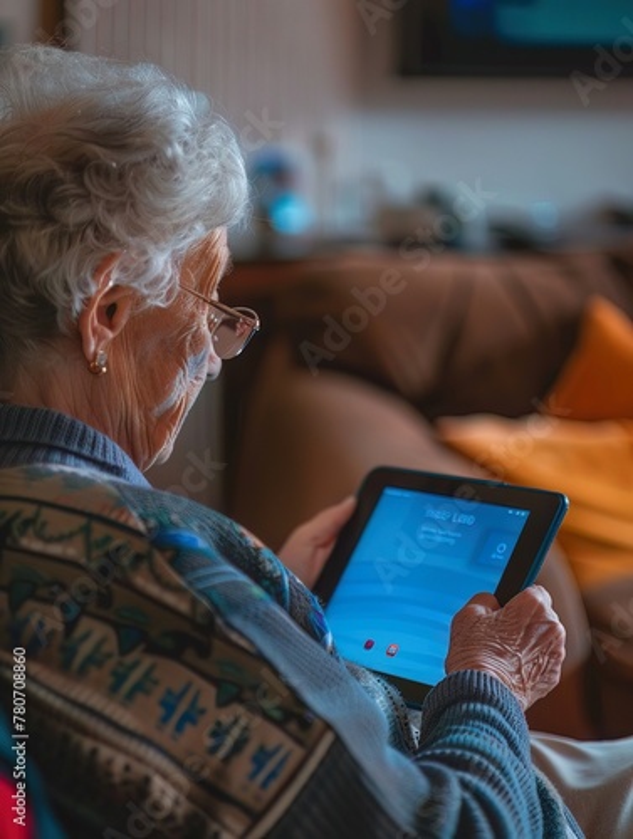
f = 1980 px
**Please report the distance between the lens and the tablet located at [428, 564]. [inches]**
50.9

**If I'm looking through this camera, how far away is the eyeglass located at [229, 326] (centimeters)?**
122.2

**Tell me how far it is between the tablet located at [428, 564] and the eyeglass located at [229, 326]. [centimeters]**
21.1

